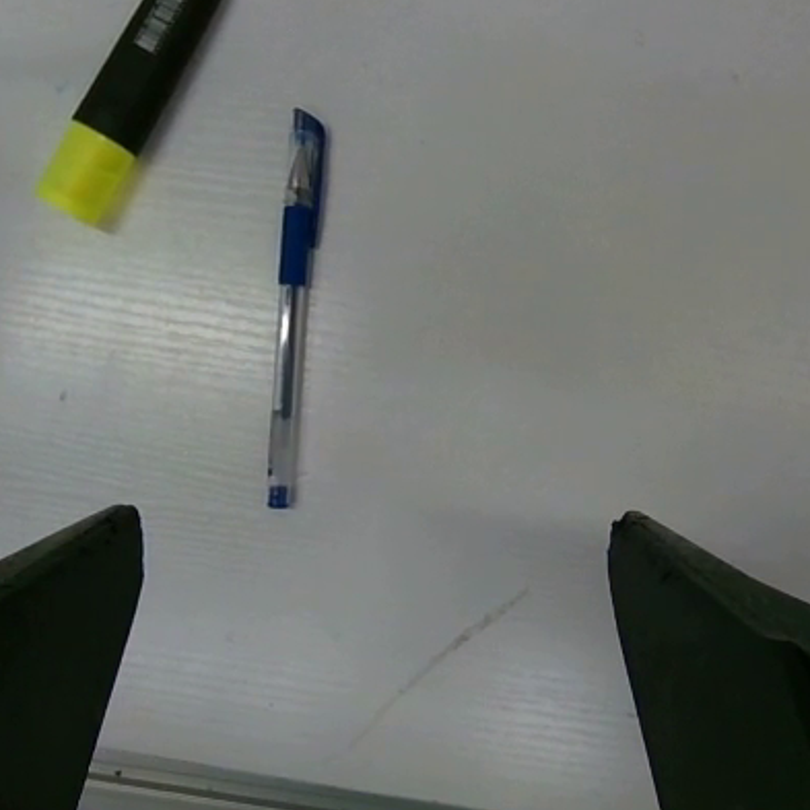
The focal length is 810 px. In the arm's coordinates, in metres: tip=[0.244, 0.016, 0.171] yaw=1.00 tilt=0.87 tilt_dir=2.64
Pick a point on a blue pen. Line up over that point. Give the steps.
Blue pen: pixel (299, 231)
Spot straight below the gripper: (425, 473)
Offset right in the picture ≈ -0.046 m
Offset up in the picture ≈ 0.090 m
Picture right, in the arm's axes = (cos(yaw), sin(yaw)) = (cos(1.00), sin(1.00)) = (0.540, 0.841)
Picture up, in the arm's axes = (-sin(yaw), cos(yaw)) = (-0.841, 0.540)
Move = offset right * picture right + offset up * picture up = -0.046 * (0.540, 0.841) + 0.090 * (-0.841, 0.540) = (-0.101, 0.010) m
Target = tip + move = (0.244, 0.016) + (-0.101, 0.010) = (0.143, 0.026) m
Length of the move = sqrt((-0.101)^2 + 0.010^2) = 0.101 m
Already lined up (within 0.02 m)? 0.101 >= 0.02, so no
